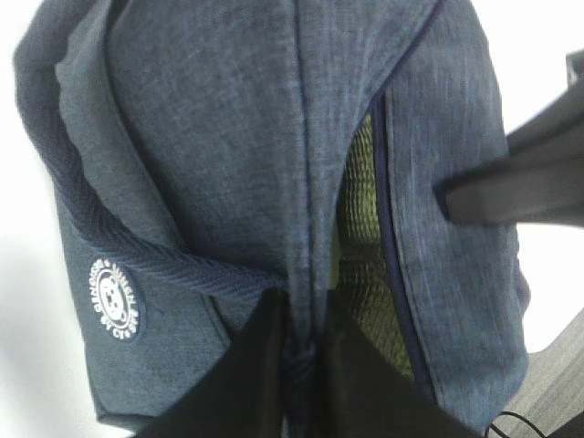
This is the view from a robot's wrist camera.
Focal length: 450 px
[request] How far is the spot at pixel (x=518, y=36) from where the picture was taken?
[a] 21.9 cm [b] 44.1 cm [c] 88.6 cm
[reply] [b] 44.1 cm
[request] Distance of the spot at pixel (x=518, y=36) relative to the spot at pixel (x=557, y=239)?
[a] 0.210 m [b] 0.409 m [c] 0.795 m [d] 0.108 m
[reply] [a] 0.210 m
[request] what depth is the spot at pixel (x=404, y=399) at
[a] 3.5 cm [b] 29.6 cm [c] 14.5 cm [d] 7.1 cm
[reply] [d] 7.1 cm
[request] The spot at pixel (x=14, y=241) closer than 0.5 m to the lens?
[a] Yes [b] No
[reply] [a] Yes
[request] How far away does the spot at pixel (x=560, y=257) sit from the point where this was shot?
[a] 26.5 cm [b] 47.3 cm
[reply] [b] 47.3 cm
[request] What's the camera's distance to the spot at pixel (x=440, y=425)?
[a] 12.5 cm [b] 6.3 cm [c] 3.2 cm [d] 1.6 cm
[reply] [b] 6.3 cm
